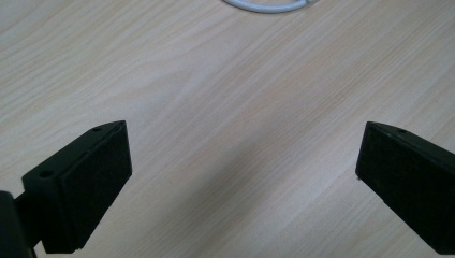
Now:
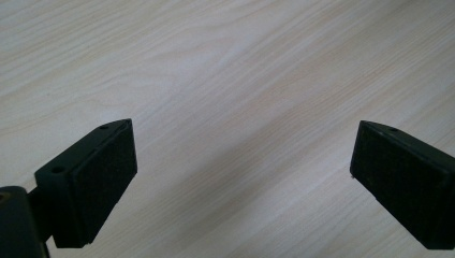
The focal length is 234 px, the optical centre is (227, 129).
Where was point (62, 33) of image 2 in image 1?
[2, 84]
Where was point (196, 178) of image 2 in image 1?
[161, 230]
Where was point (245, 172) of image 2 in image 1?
[212, 217]
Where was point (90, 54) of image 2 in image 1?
[36, 104]
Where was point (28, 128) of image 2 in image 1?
out of view
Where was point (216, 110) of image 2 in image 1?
[176, 152]
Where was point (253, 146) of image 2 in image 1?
[219, 187]
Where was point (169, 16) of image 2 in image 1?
[118, 54]
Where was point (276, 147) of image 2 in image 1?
[243, 186]
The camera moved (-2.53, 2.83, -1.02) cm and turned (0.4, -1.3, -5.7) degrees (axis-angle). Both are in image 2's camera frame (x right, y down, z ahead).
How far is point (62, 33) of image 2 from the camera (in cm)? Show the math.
Match in image 1: (2, 84)
Lens distortion: small
Corrected for the turn = (2, 84) rotated by (-0.4, 1.3, 5.7) degrees = (18, 65)
Parallax in x = 18 - 62 = -44 px
Pixels from centre = 18 - 227 = -209 px
Depth = (focal length · move right - pixels from centre · move ahead) / parallax = (234 · (-2.53) - (-209) · (-1.02)) / (-44) = (-592.02 - 213.18) / (-44) = -805.2 / (-44) = 18.3 cm
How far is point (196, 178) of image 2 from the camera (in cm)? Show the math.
Match in image 1: (161, 230)
Lens distortion: small
Corrected for the turn = (161, 230) rotated by (-0.4, 1.3, 5.7) degrees = (157, 224)
Parallax in y = 224 - 178 = 46 px
Pixels from centre = 224 - 129 = 95 px
Depth = (focal length · move down - pixels from centre · move ahead) / parallax = (234 · 2.83 - 95 · (-1.02)) / 46 = (662.22 - (-96.9)) / 46 = 759.12 / 46 = 16.5 cm
